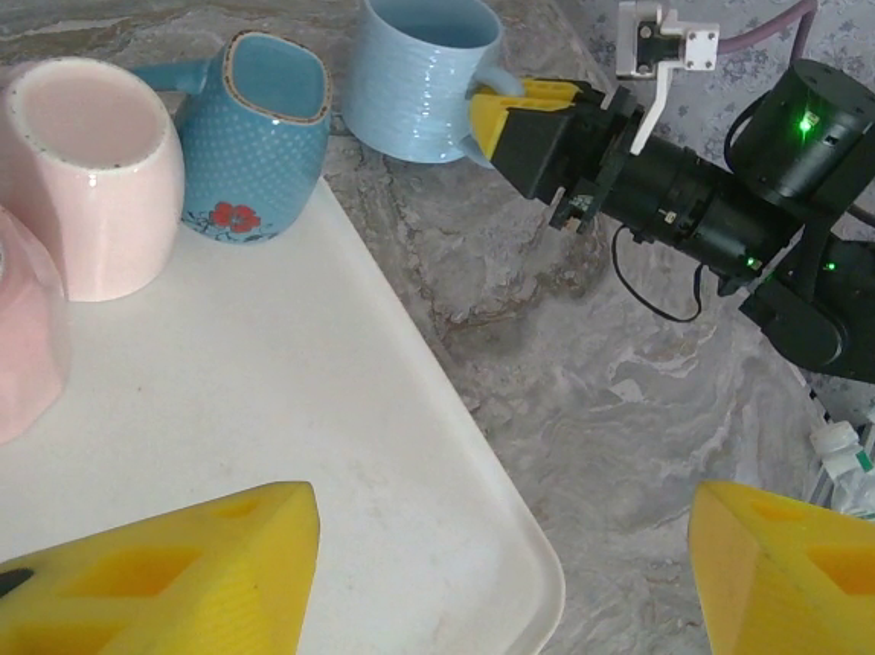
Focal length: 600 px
Query: If the wrist camera were rolled a full turn about its viewing axis before the shot, which side of the tall pale pink cup at x=89, y=143 would the small teal mug at x=255, y=115 appear on, left or right?
Result: right
Query: If the tall pale pink cup at x=89, y=143 were in the middle of the frame, which direction, left or right, would the camera turn to put the small teal mug at x=255, y=115 there instead?
Result: right
Query: Stitching this image onto the left end of a panorama, would the smooth white rectangular plastic tray at x=272, y=361 sit nearer the stitch line than the far edge?
Result: no
